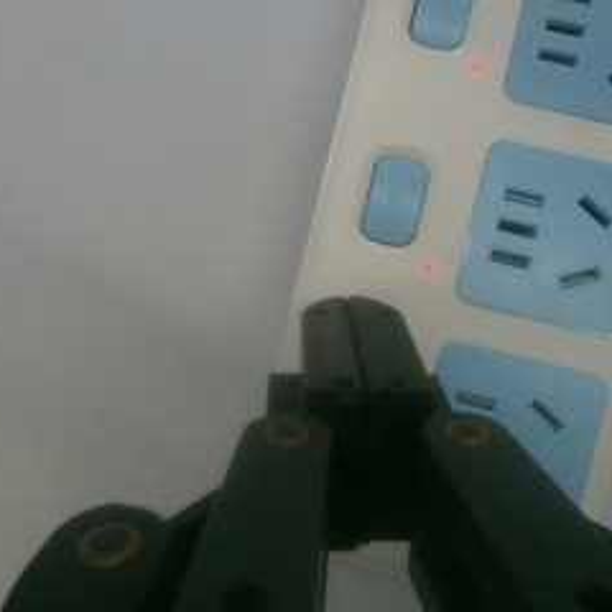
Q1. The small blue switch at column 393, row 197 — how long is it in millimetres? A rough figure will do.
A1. 18 millimeters

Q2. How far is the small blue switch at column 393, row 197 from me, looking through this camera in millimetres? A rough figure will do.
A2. 113 millimeters

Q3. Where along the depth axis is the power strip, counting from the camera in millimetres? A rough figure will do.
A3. 112 millimeters

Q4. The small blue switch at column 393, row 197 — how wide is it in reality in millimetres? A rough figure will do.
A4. 11 millimeters

